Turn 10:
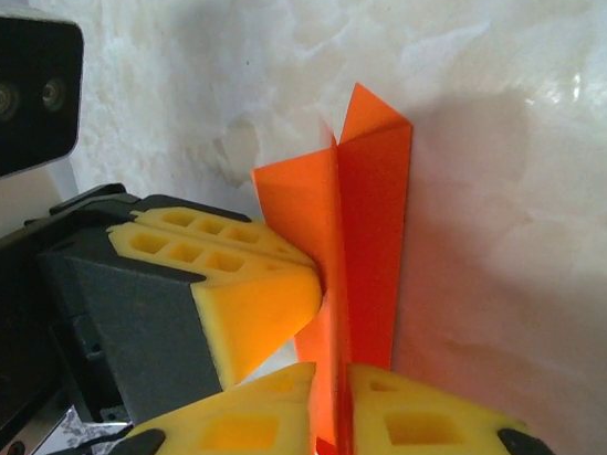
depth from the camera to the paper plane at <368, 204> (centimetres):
11.2
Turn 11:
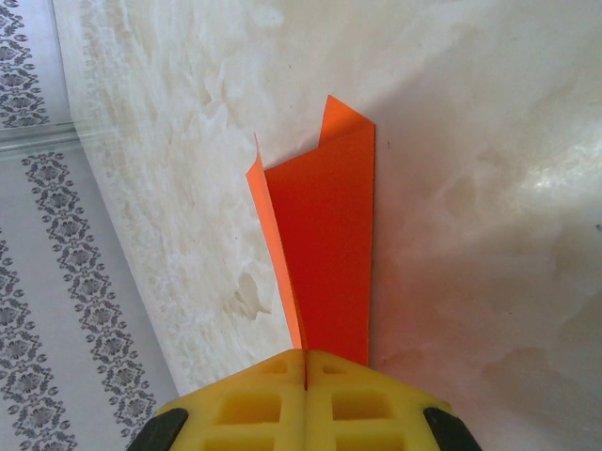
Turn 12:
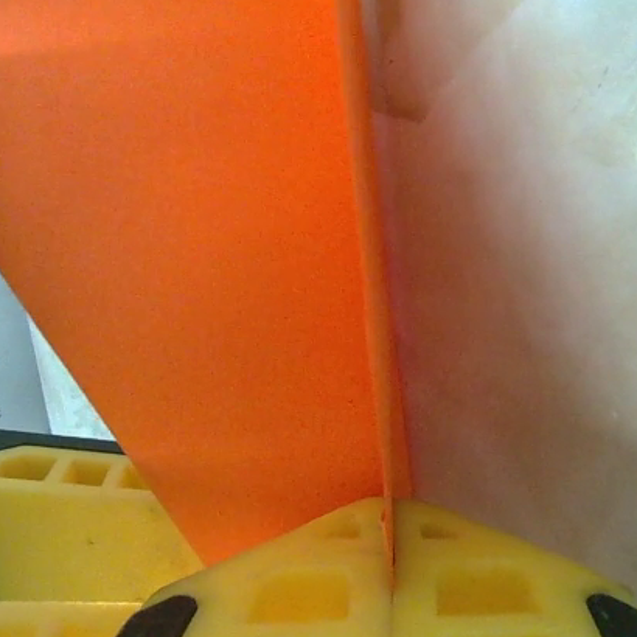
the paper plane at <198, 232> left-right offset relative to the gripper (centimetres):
3.0 to the left
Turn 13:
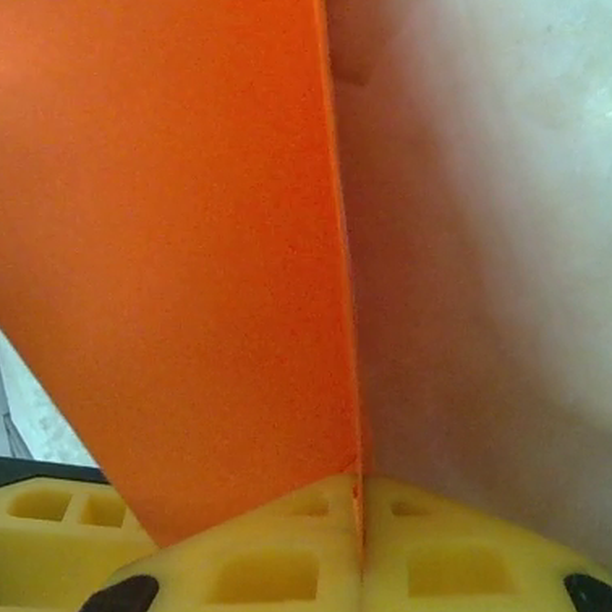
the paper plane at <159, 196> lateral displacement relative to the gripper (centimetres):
3.2 to the left
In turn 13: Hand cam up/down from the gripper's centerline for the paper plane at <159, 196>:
up
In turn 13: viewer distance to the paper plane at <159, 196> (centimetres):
10.4
